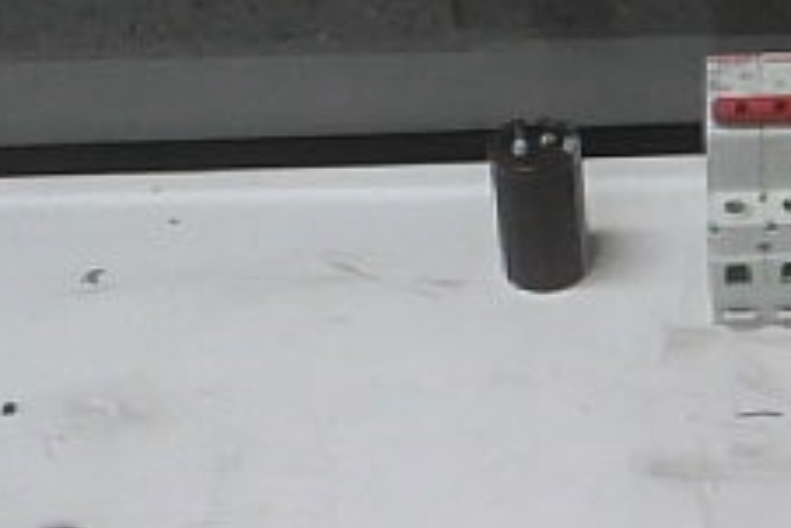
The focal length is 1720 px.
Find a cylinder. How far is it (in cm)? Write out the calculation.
Pixel: (540, 204)
Edges: (494, 208), (582, 203)
Apparent size = √((582 - 494)² + (208 - 203)²) = 88 px
True size ≈ 2.8 cm
Distance from the camera = focal length × true size / apparent size = 1720 × 2.8 / 88 = 54.7 cm
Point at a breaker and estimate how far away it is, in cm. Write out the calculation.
Pixel: (761, 190)
Edges: (761, 53), (768, 322)
Apparent size = √((768 - 761)² + (322 - 53)²) = 269 px
True size ≈ 8.4 cm
Distance from the camera = focal length × true size / apparent size = 1720 × 8.4 / 269 = 53.7 cm
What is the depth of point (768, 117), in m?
0.515
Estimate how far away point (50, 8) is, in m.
0.591
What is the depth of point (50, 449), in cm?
52.3
